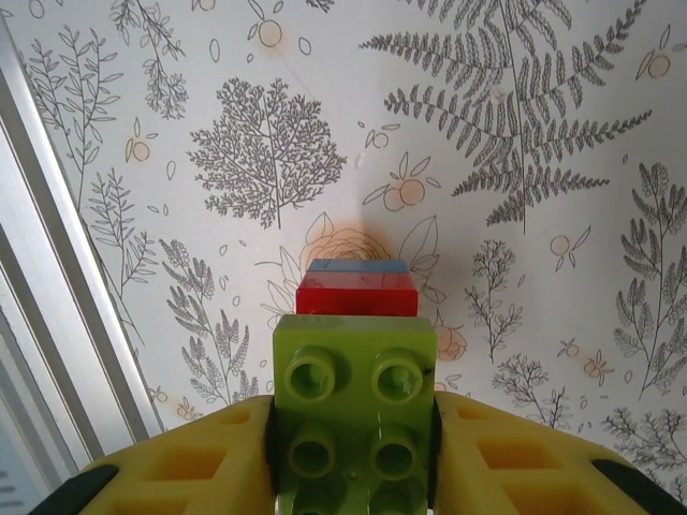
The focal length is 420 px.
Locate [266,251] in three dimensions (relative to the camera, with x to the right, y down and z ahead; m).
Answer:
(-0.035, -0.002, 0.186)

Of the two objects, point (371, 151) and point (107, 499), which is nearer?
point (107, 499)

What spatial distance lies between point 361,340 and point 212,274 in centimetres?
12.6

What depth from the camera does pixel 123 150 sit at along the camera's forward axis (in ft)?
0.575

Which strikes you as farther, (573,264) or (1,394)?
(1,394)

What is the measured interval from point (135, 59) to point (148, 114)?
2.1 cm

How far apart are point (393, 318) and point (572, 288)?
0.418 feet

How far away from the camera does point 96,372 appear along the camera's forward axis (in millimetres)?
213

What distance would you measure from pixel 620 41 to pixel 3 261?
27.8cm

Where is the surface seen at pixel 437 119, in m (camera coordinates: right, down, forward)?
(0.035, -0.054, 0.163)

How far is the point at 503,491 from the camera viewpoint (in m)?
0.057

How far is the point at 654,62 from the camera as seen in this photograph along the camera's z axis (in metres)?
0.152

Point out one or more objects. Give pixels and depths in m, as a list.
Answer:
- red brick [357,291]: 0.106 m
- green lego brick [355,376]: 0.082 m
- metal rail [43,321]: 0.205 m

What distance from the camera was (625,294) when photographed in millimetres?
181

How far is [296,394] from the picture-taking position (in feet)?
0.262

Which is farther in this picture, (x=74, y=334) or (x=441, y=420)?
(x=74, y=334)

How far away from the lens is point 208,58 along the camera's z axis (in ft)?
0.530

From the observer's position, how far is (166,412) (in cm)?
21.8
